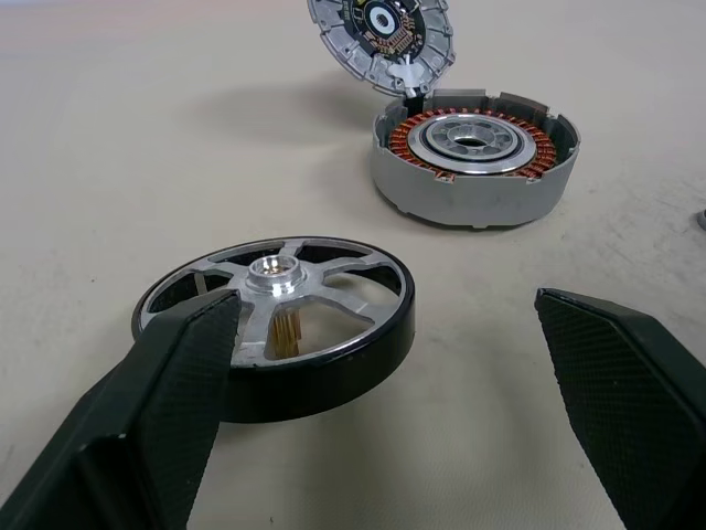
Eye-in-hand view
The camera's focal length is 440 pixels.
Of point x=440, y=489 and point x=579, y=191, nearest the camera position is point x=440, y=489.
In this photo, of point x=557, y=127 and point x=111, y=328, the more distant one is point x=557, y=127.
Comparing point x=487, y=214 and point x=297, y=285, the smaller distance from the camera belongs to point x=297, y=285.
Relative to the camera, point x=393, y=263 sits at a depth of 13.4 cm.
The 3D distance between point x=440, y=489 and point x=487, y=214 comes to 10.8 cm.
